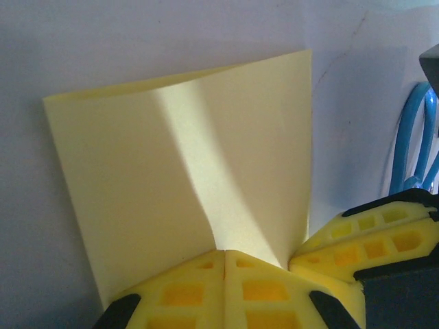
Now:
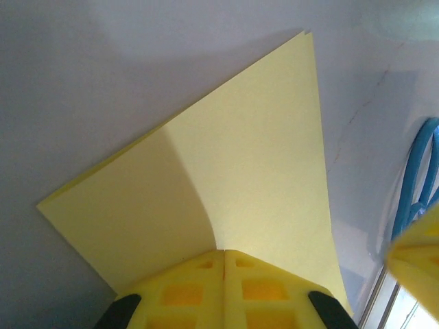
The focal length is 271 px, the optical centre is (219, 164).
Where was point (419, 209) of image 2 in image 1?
[415, 183]
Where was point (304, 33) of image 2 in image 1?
out of view
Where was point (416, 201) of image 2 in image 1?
[411, 175]
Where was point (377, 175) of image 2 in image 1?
[363, 145]
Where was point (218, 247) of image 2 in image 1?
moved
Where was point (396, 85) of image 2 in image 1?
[377, 39]
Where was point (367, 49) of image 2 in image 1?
out of view
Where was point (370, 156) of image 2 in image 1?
[353, 123]
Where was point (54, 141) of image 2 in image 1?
out of view
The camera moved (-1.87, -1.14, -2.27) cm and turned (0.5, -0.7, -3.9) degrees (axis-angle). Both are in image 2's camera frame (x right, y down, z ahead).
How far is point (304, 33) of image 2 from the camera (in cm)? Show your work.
Same point in image 1: out of view, so can't triangulate
Depth by eye ≈ 9.4 cm
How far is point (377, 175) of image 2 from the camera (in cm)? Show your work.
Same point in image 1: (363, 145)
Lens distortion: small
With the camera's turn undone = (363, 145) rotated by (-0.5, 0.7, 3.9) degrees = (368, 157)
Shift in y = 157 - 175 = -18 px
Pixels from centre = 157 - 164 = -7 px
Depth = (focal length · move down - pixels from centre · move ahead) / shift = (271 · (-1.14) - (-7) · (-2.27)) / (-18) = (-308.94 - 15.89) / (-18) = -324.83 / (-18) = 18.0 cm
